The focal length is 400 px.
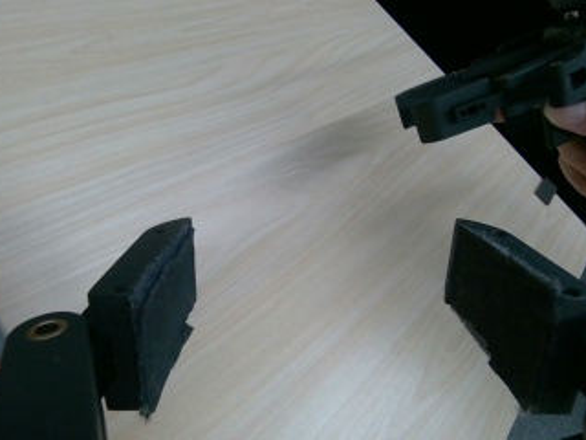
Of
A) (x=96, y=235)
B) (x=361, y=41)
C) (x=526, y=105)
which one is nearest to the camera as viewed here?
(x=526, y=105)

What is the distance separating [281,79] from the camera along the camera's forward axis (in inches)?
14.76

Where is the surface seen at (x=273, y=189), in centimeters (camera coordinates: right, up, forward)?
(-1.5, 2.4, 31.0)

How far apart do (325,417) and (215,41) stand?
0.321 metres

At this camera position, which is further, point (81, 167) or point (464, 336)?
point (464, 336)

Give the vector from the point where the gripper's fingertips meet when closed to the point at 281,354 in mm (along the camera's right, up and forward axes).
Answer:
(-16, -77, 137)

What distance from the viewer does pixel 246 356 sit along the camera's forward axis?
24.1 cm

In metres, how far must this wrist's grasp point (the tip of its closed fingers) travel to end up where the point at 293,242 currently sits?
0.181

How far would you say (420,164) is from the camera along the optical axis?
0.403 m

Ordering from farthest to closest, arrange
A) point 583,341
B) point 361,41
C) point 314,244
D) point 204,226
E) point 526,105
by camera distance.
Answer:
point 361,41 → point 314,244 → point 204,226 → point 526,105 → point 583,341

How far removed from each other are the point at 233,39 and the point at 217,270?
0.234 meters

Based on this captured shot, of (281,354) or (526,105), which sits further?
(281,354)

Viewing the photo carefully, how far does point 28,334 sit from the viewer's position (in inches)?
2.48

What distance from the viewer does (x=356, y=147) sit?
374mm

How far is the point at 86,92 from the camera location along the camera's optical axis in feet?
0.923

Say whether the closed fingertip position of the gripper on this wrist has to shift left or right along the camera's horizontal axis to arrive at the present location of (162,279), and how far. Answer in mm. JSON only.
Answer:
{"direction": "left", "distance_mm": 34}

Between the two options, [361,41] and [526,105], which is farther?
[361,41]

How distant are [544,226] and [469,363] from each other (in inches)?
8.71

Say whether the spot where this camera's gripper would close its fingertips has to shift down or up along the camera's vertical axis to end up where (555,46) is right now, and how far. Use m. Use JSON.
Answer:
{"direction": "up", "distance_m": 0.099}

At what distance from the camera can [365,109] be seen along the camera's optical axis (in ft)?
1.337

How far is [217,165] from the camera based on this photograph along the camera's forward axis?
0.298 m

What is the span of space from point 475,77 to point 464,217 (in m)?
0.194

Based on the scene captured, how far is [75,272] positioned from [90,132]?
10.0cm

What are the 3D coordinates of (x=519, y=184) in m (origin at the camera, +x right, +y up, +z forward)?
(0.262, 0.041, 0.462)

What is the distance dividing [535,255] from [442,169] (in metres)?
0.355

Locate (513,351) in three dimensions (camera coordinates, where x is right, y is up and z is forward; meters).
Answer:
(0.044, -0.026, 0.079)

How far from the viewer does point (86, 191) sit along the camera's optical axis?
247mm
